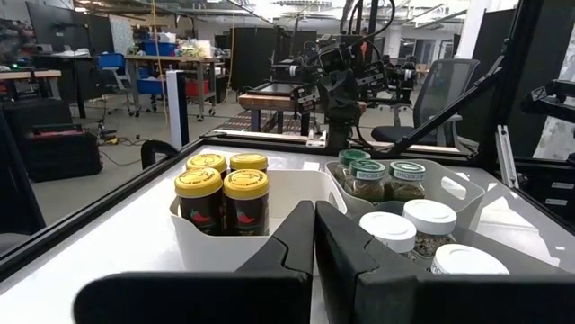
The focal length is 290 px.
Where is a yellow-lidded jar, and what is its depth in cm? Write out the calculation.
Position in the image: (246, 184)
Endpoints: (246, 169), (246, 235)
Span in pixels = 235 − 169 = 66 px
Real span ≈ 7.1 cm
Depth = focal length × real span / span in pixels = 290 × 7.1 / 66 = 31.2 cm
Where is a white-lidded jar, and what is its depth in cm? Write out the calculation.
Position in the image: (460, 259)
Endpoints: (433, 259), (497, 259)
Span in pixels = 497 − 433 = 64 px
Real span ≈ 4.5 cm
Depth = focal length × real span / span in pixels = 290 × 4.5 / 64 = 20.4 cm
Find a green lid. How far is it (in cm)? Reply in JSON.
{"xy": [350, 156], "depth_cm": 42.6}
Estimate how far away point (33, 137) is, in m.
2.362
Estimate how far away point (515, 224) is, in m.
0.468
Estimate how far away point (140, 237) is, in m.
0.397
